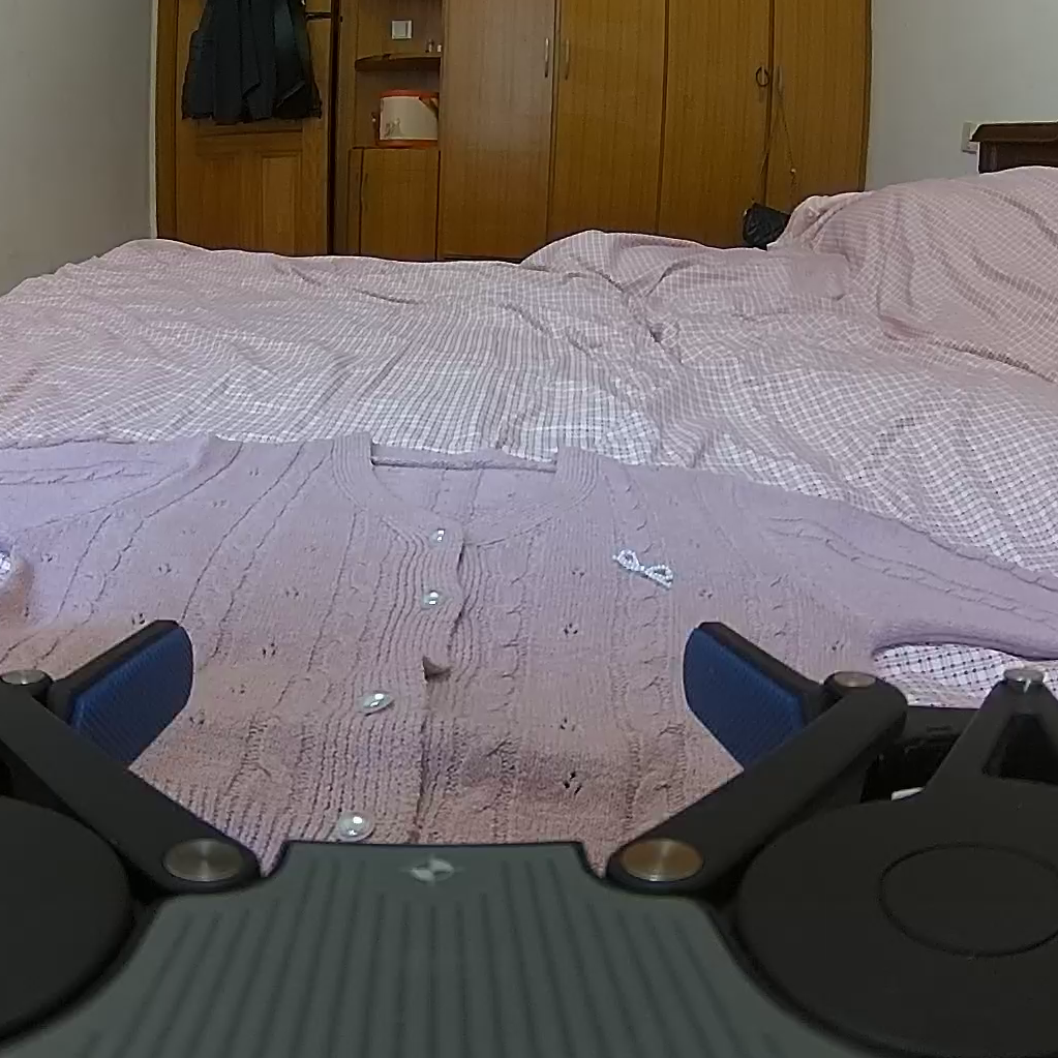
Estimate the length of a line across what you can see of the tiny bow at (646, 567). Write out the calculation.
True size ≈ 4.0 cm
Endpoints: (615, 554), (674, 580)
Size in pixels = √((674 − 615)² + (580 − 554)²) = 64 px
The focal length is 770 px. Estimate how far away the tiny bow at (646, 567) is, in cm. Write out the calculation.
Depth = focal length × true size / size in pixels = 770 × 4.0 / 64 = 48.1 cm
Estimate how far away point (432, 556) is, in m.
0.458
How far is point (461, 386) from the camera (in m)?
0.807
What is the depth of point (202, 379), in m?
0.778
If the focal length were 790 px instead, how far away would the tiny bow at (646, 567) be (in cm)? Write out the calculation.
Depth = focal length × true size / size in pixels = 790 × 4.0 / 64 = 49.4 cm
